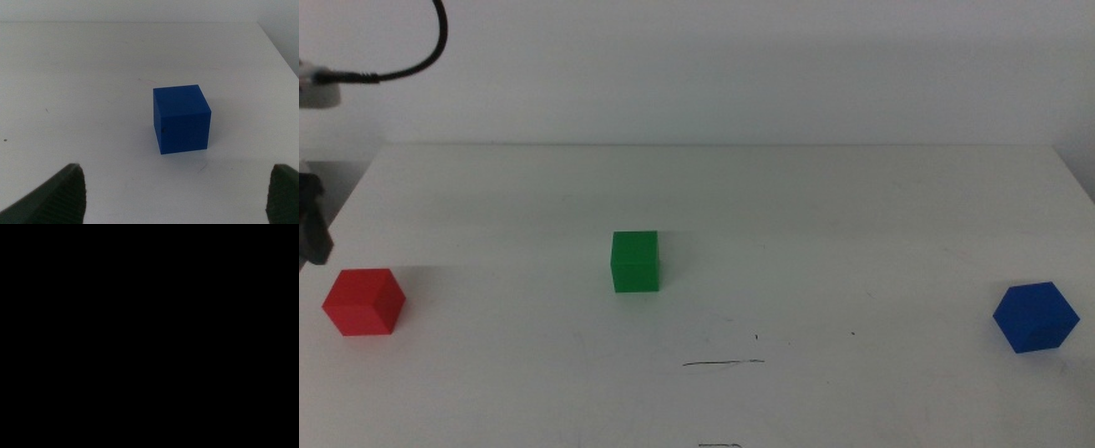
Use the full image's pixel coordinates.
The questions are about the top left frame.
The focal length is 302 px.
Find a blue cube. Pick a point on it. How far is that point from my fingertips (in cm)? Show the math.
Where the fingertips would meet: at (176, 186), depth ≈ 11.9 cm
Blue cube: at (180, 118), depth ≈ 28.7 cm
Forward = object depth - fingertip depth = 28.7 - 11.9 = 16.8 cm
Right of the fingertips ≈ 1.4 cm
Down from the fingertips ≈ -1.9 cm
Straight-line distance = sqrt(forward^2 + right^2 + down^2) = sqrt(16.8^2 + 1.4^2 + (-1.9)^2) = 17.0 cm
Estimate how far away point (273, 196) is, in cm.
11.3
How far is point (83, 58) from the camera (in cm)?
49.3
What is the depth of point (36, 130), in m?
0.344
